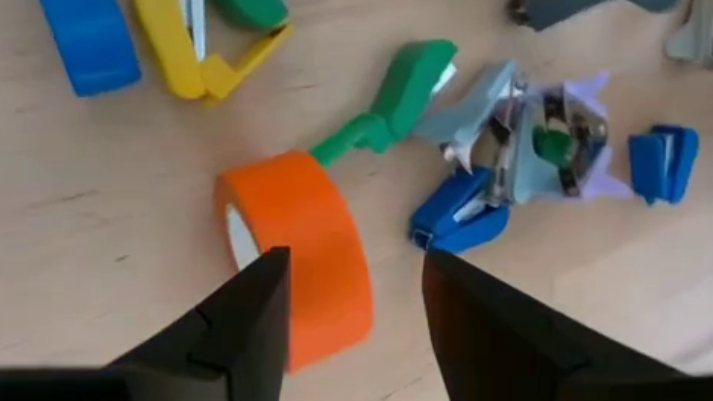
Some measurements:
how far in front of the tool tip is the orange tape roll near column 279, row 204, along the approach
2.1 centimetres
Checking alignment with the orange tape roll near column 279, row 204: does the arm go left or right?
left
